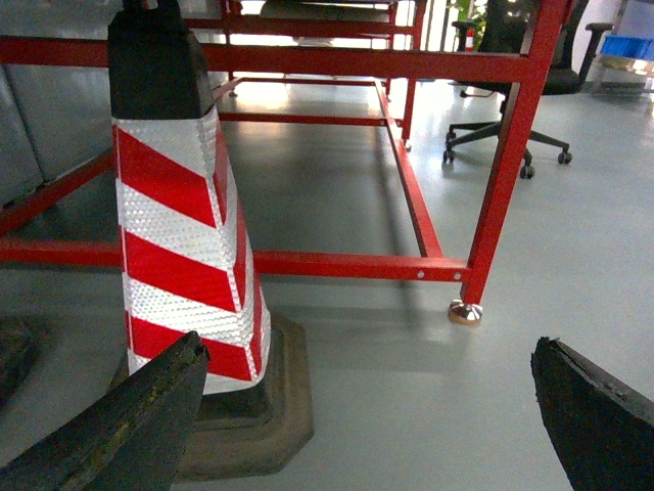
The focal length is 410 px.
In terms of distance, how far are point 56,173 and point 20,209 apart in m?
0.374

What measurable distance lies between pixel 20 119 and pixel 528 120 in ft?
4.685

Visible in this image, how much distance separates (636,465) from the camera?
7.1 centimetres

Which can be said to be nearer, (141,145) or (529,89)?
(141,145)

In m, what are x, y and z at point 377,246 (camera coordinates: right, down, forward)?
(0.131, -0.024, 1.249)

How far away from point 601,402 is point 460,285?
3.498 feet

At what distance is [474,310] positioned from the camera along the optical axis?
0.960m

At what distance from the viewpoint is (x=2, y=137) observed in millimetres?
1193

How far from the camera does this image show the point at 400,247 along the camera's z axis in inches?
48.90

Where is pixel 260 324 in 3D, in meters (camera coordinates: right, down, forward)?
(-0.125, 0.119, 0.686)

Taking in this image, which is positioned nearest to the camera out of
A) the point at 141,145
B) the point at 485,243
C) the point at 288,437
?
the point at 141,145

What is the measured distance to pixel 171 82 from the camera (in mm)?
465

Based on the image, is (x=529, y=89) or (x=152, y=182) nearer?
(x=152, y=182)

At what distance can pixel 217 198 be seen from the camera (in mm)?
525

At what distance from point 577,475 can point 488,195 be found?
786 millimetres

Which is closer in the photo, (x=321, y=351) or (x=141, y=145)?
(x=141, y=145)

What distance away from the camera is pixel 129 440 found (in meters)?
0.070

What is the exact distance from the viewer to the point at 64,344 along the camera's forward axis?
86.4 cm

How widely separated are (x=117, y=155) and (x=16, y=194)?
3.434ft

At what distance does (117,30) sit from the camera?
0.444 metres

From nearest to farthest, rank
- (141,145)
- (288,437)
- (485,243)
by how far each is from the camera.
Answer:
(141,145) → (288,437) → (485,243)

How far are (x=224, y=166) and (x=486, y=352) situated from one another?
671 millimetres

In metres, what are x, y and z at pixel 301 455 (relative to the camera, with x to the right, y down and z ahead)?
(-0.054, 0.334, 0.674)
